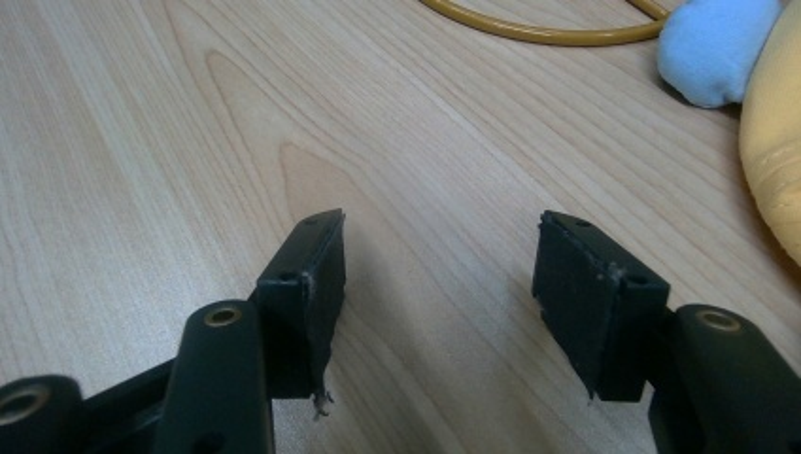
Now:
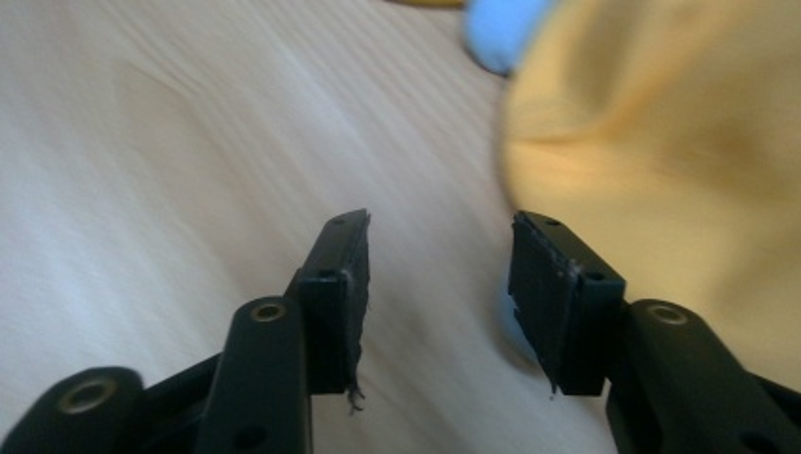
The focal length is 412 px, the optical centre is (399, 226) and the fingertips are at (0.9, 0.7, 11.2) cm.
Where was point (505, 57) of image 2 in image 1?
[728, 87]
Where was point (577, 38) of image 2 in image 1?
out of view
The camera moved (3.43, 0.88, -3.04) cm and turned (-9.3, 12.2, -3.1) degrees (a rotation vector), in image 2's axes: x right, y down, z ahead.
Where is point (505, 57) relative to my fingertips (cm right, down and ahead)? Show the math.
Same point in image 1: (728, 87)
Lens distortion: small
Corrected for the turn = (728, 87) rotated by (9.3, -12.2, 3.1) degrees = (626, 47)
Parallax in x = 626 - 505 = 121 px
Pixels from centre = 626 - 399 = 227 px
Depth = (focal length * move right - pixels from centre * move ahead) / parallax = (412 * 3.43 - 227 * (-3.04)) / 121 = (1413.16 - (-690.08)) / 121 = 2103.24 / 121 = 17.4 cm
Right of the camera = (x - centre x) * depth / focal length = (505 - 399) * 17.4 / 412 = 4.5 cm
Down from the camera = (y - centre y) * depth / focal length = (57 - 226) * 17.4 / 412 = -7.1 cm
From the fingertips = (right, down, depth) - fingertips = (4.5, -7.1, 17.4) - (0.9, 0.7, 11.2) = (3.6, -7.8, 6.2) cm
Is that point where the fingertips would close? no
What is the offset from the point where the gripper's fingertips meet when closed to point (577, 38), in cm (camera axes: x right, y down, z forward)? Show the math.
Same point in image 1: out of view, so can't triangulate
Depth by eye: about 16.5 cm
Right of the camera = (x - centre x) * depth / focal length = (577 - 399) * 16.5 / 412 = 7.1 cm
Down from the camera = (y - centre y) * depth / focal length = (38 - 226) * 16.5 / 412 = -7.5 cm
From the fingertips = (right, down, depth) - fingertips = (7.1, -7.5, 16.5) - (0.9, 0.7, 11.2) = (6.2, -8.2, 5.3) cm
Is that point where the fingertips would close? no
